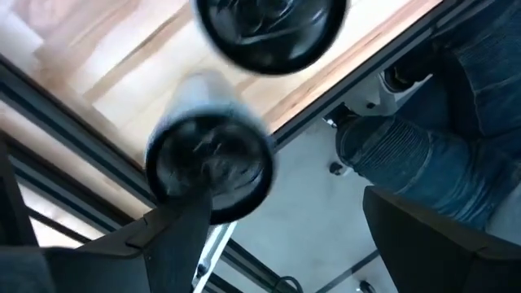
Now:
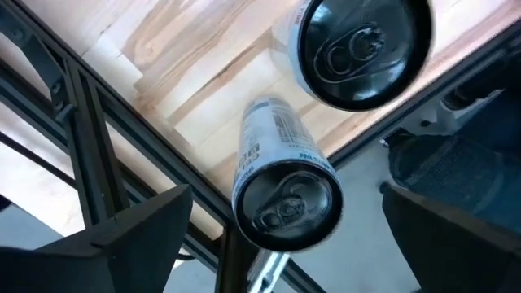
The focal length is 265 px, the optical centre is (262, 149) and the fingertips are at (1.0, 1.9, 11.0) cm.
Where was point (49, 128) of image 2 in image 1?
out of view
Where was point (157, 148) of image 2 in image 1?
[70, 129]
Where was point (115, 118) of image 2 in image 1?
[8, 93]
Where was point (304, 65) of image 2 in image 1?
[206, 19]
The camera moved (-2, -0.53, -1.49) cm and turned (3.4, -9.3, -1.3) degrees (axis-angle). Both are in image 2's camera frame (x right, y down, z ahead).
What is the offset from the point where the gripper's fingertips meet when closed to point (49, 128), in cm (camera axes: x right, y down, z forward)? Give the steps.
Same point in image 1: out of view, so can't triangulate
Estimated depth ≈ 25.1 cm
Right of the camera ≈ -20.6 cm
Down from the camera ≈ -2.0 cm
Offset = (right, down, depth) − fingertips = (-20.6, -2.0, 25.1) − (1.0, 1.9, 11.0) = (-21.6, -3.9, 14.1) cm
Between the fingers? no
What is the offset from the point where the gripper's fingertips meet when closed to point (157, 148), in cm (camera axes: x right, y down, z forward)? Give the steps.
Same point in image 1: (70, 129)
Lens distortion: small
Corrected for the turn = (70, 129) rotated by (-3.4, 9.3, 1.3) degrees = (130, 142)
Disparity in x = 130 − 157 = -27 px
Pixels from centre = 130 − 262 = -132 px
Depth = (focal length × move right − pixels from centre × move ahead) ÷ disparity = (265 × (-2) − (-132) × (-1.49)) ÷ (-27) = (-530 − 196.68) ÷ (-27) = -726.68 ÷ (-27) = 26.9 cm
Right of the camera = (x − centre x) × depth ÷ focal length = (157 − 262) × 26.9 ÷ 265 = -10.7 cm
Down from the camera = (y − centre y) × depth ÷ focal length = (148 − 149) × 26.9 ÷ 265 = -0.1 cm
Offset = (right, down, depth) − fingertips = (-10.7, -0.1, 26.9) − (1.0, 1.9, 11.0) = (-11.7, -2.0, 15.9) cm
Between the fingers? no
